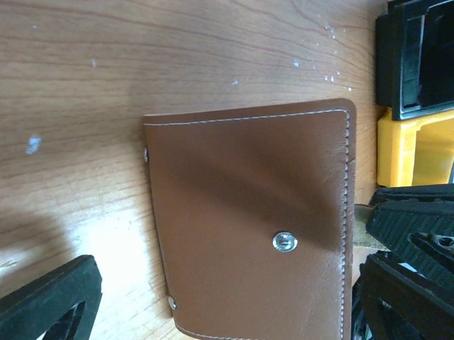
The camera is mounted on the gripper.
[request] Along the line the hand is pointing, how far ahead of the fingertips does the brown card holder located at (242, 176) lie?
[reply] Around 2.1 cm to go.
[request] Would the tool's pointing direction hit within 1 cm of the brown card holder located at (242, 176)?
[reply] No.
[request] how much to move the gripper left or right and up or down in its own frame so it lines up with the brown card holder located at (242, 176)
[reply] It's 0.5 cm right and 2.6 cm up in the gripper's frame.
